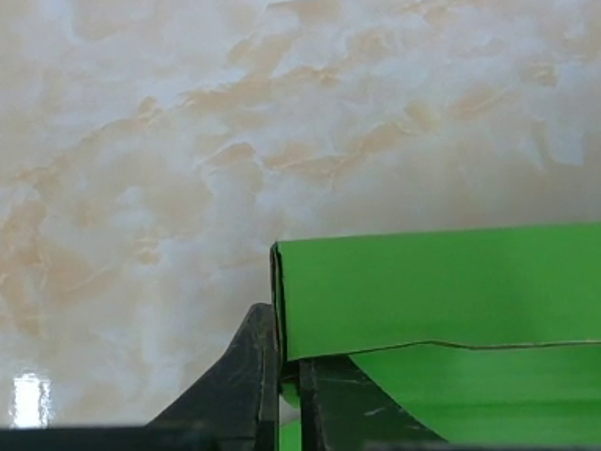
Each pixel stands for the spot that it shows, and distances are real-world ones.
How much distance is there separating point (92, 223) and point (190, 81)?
6.0 cm

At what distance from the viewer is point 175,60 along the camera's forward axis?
0.218m

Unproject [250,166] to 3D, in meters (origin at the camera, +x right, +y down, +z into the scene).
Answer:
(-0.017, -0.020, 0.209)

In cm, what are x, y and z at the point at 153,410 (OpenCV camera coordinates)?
(-4.6, 5.8, 19.1)

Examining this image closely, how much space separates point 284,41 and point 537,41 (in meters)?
0.089

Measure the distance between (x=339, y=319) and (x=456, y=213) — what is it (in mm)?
109

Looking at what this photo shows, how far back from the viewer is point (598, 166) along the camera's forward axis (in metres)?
0.208

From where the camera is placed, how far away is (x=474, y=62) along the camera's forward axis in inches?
8.55

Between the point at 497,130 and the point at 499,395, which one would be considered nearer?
the point at 499,395

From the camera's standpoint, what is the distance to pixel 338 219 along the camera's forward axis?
20.4cm

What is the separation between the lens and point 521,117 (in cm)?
21.2

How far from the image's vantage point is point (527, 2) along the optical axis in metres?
0.222

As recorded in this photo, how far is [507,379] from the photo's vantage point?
18.4cm

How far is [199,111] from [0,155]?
70 mm

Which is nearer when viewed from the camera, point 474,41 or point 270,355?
point 270,355

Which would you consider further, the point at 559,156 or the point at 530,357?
the point at 559,156

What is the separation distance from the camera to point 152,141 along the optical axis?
0.693 ft
